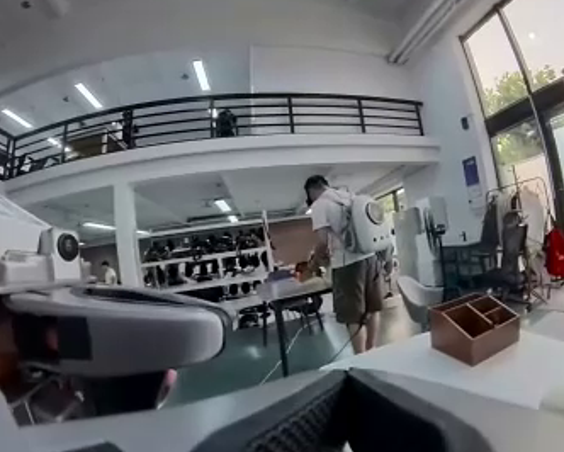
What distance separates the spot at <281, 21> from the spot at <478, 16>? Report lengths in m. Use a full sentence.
Between the spot at <281, 21> and the spot at <478, 16>, the distance is 3.45m.

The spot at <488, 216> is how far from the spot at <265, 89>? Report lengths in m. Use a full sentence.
The Euclidean distance from the spot at <265, 89> to the spot at <488, 216> measures 4.12m.

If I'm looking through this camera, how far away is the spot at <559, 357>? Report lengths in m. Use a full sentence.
The z-distance from the camera to the spot at <559, 357> is 0.31m.

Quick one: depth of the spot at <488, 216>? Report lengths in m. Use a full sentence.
The distance from the camera to the spot at <488, 216> is 2.85m.

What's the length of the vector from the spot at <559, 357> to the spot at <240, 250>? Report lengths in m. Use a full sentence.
The distance from the spot at <559, 357> to the spot at <240, 250> is 3.74m.

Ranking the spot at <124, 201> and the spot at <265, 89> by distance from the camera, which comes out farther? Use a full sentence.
Looking at the spot at <124, 201> and the spot at <265, 89>, the one further back is the spot at <265, 89>.

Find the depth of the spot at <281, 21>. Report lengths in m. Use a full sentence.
The camera sees the spot at <281, 21> at a depth of 4.13m.

